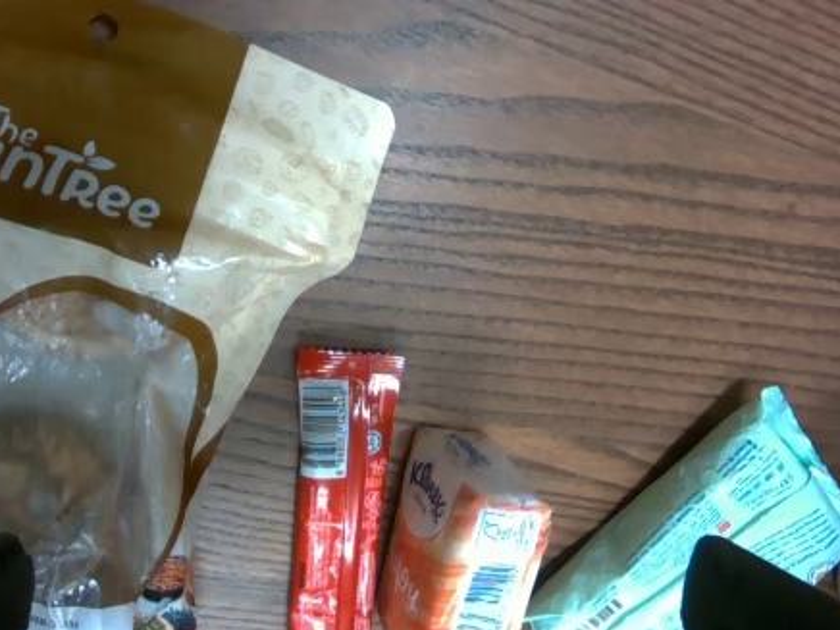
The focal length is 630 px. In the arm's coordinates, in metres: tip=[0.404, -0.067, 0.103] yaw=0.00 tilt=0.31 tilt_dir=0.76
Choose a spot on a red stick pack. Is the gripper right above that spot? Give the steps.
Red stick pack: at (345, 378)
Going straight down, the gripper lands at: (267, 372)
Error right in the image ≈ 0.023 m
Error up in the image ≈ 0.000 m
Image right, in the arm's axes = (cos(yaw), sin(yaw)) = (cos(0.00), sin(0.00)) = (1.000, 0.000)
Image up, in the arm's axes = (-sin(yaw), cos(yaw)) = (0.000, 1.000)
Move = error right * image right + error up * image up = 0.023 * (1.000, 0.000) + 0.000 * (0.000, 1.000) = (0.023, 0.000) m
Target = tip + move = (0.404, -0.067) + (0.023, 0.000) = (0.427, -0.067) m
Length of the move = sqrt(0.023^2 + 0.000^2) = 0.023 m
Lined up (within 0.02 m)? 0.023 >= 0.02, so no
